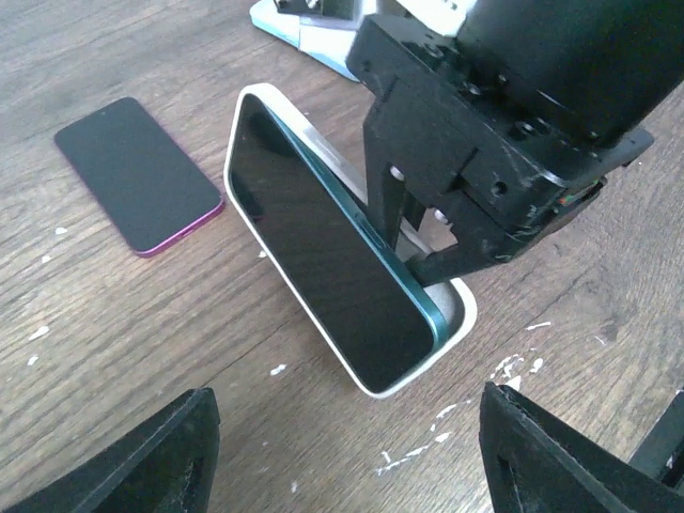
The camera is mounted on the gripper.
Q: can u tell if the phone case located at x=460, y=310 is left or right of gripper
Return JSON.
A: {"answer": "right"}
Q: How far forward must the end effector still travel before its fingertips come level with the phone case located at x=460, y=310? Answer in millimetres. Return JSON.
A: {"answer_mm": 68}
